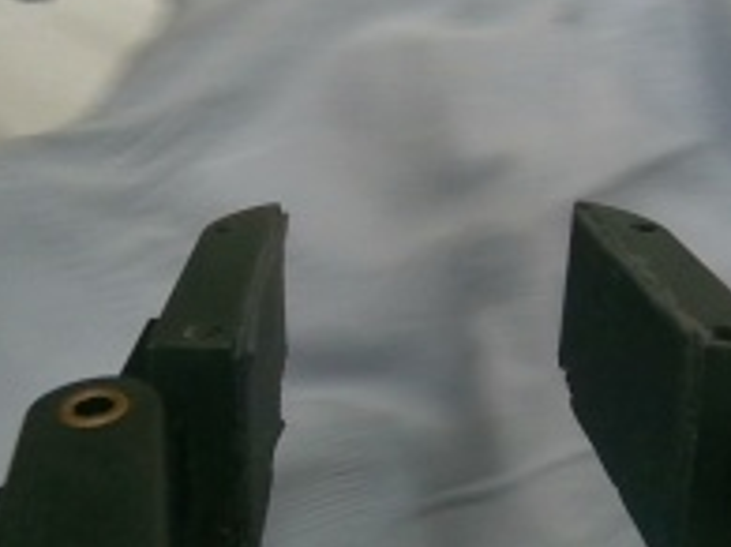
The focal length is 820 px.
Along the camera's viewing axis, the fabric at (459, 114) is 232 mm out.
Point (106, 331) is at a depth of 196 mm.
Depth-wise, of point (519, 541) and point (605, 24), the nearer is point (519, 541).
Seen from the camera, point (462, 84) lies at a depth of 239 mm.
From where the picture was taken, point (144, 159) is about 223 mm away.
